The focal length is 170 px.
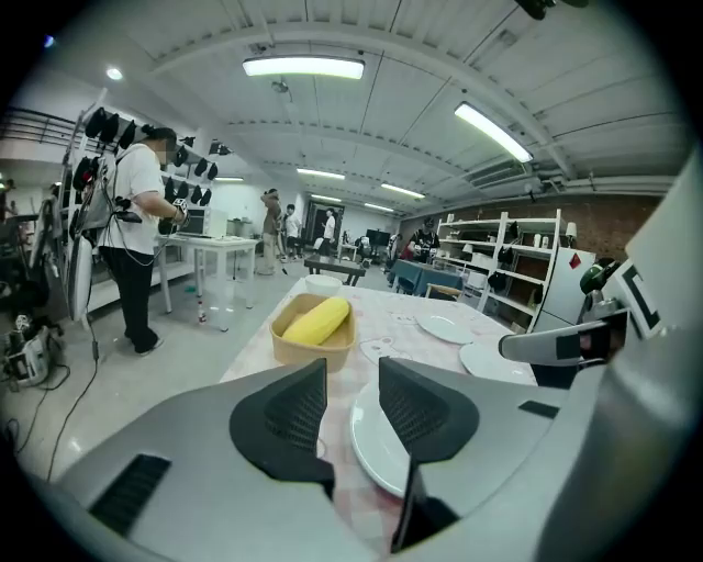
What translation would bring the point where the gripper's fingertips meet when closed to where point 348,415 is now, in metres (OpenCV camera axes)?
(-0.011, 0.088, 0.031)

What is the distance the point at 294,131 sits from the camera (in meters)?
2.290

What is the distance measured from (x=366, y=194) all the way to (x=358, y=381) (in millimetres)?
5927

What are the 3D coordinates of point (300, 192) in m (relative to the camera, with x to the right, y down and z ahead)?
(-1.639, -2.717, 4.835)

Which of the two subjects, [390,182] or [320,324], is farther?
[390,182]

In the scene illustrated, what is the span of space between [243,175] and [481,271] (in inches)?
270.33

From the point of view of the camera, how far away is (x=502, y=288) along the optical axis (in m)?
2.220

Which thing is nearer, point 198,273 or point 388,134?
point 198,273

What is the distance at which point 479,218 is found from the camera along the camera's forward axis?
116.81 inches

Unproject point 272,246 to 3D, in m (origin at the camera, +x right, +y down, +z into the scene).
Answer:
(-1.526, -0.605, 3.009)

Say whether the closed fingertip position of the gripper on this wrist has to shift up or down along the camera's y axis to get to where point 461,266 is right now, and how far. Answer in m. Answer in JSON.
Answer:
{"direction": "up", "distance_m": 0.302}

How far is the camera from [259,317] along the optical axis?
5.129ft

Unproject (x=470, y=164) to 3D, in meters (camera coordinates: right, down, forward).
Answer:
(2.312, -2.217, 2.446)

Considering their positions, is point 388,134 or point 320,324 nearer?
point 320,324

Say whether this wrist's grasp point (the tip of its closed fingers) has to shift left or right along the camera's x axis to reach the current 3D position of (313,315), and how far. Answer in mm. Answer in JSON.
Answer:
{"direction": "left", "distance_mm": 65}

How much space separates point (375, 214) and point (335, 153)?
262.4 centimetres

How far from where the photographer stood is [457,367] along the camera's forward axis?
0.786ft

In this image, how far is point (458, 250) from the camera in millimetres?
3444

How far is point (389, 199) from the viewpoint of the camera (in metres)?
5.307

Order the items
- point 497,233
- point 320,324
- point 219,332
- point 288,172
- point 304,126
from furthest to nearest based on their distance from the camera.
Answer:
point 288,172 > point 497,233 > point 304,126 > point 219,332 > point 320,324

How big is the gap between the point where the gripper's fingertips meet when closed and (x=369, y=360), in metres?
0.148

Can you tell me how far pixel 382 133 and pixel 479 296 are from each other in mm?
3420

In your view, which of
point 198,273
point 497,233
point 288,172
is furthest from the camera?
point 288,172

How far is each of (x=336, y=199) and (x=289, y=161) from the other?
188.6cm

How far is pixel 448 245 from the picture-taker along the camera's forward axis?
390.9 centimetres

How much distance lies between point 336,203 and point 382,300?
564.1cm

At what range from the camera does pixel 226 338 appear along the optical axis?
3.619 ft
